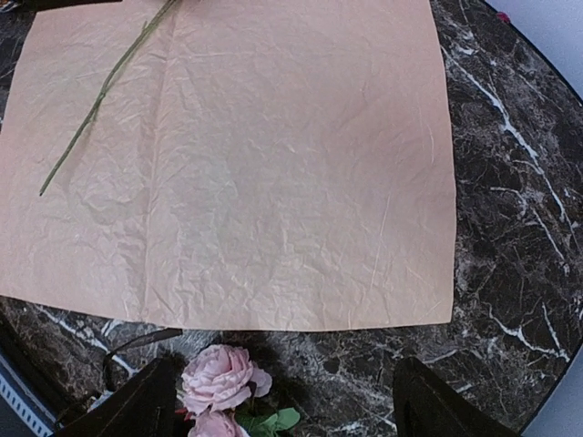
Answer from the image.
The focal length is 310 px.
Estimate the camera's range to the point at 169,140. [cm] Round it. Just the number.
28
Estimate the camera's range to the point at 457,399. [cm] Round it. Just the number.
6
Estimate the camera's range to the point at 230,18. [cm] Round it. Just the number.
28
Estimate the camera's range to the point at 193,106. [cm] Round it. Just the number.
28
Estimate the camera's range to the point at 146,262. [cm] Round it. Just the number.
27
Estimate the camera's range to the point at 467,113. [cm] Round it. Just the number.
27
